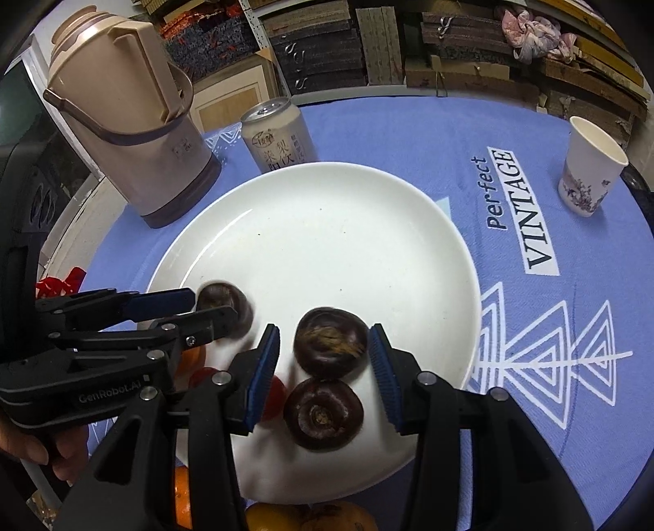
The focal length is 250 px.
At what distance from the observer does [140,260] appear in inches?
11.26

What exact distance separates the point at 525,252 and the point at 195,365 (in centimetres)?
27.1

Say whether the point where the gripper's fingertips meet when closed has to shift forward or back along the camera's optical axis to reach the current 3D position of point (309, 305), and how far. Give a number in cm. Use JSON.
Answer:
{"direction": "forward", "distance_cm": 4.9}

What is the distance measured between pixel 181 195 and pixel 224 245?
0.468 ft

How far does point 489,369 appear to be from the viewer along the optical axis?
12.4 centimetres

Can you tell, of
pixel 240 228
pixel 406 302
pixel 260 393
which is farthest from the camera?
pixel 240 228

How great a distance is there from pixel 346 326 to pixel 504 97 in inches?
47.98

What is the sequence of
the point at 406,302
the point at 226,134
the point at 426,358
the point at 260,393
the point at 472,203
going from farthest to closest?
the point at 226,134 → the point at 472,203 → the point at 406,302 → the point at 426,358 → the point at 260,393

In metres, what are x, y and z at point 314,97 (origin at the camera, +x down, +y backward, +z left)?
(-0.834, -1.013, 0.040)

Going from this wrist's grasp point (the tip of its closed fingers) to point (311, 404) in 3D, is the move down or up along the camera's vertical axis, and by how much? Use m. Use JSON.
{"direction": "down", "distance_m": 0.033}

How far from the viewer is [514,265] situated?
0.152m

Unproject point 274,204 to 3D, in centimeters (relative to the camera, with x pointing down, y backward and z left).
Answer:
(-6.2, -23.3, 4.7)

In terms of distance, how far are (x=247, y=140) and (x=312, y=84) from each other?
1074 millimetres

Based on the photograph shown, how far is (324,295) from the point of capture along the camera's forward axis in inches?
7.02

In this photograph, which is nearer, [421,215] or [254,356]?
[254,356]

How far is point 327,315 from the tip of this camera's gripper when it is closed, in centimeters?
1.2

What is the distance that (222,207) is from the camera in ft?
0.757

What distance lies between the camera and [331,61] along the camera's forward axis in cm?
84.4

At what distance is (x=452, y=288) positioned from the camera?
5.34 inches

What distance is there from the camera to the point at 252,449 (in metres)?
0.124

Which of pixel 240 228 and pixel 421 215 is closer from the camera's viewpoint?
pixel 421 215

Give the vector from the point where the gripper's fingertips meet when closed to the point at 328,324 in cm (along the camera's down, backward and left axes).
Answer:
(-0.7, -0.1, -0.1)

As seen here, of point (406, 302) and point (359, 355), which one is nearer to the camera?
point (359, 355)

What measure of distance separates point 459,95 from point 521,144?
87.3 centimetres

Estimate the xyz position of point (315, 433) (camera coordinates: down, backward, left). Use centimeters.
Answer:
(8.4, -10.8, 0.4)

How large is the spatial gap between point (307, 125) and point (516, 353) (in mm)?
376

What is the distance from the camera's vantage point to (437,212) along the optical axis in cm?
15.4
